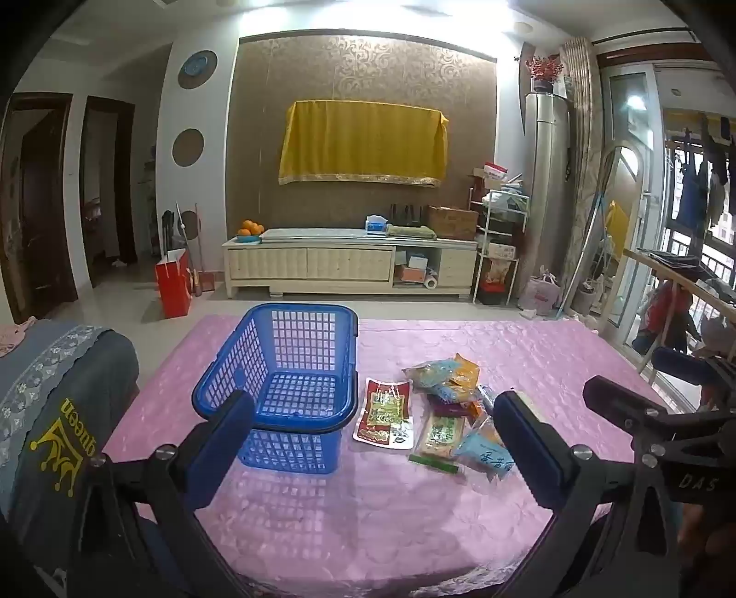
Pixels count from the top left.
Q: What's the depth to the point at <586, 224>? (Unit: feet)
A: around 5.3 feet
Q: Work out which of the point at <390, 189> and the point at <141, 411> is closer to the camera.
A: the point at <141, 411>
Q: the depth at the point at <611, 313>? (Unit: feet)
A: around 5.0 feet
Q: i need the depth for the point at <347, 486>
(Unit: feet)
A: around 1.0 feet
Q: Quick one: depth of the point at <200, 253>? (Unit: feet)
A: around 6.3 feet
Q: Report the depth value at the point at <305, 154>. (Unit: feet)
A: around 5.6 feet
